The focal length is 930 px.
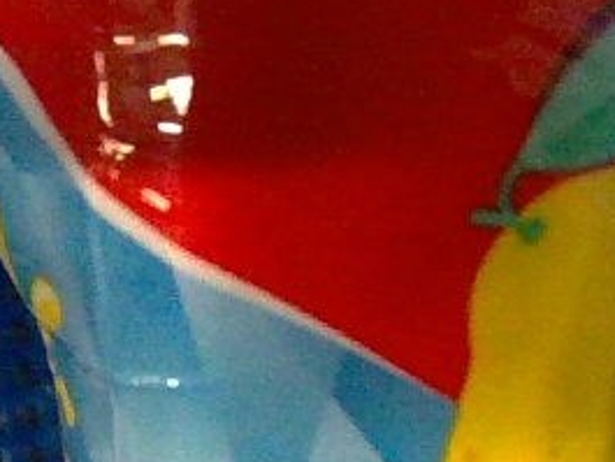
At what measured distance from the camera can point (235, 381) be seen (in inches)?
2.47

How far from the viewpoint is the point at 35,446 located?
0.358m

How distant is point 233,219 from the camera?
63 millimetres

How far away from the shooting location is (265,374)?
6.2 centimetres

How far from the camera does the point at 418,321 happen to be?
0.063 metres

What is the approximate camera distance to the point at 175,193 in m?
0.064

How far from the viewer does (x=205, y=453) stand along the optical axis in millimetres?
63

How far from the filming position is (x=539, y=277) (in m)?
0.063

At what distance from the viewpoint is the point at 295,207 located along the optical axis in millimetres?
63
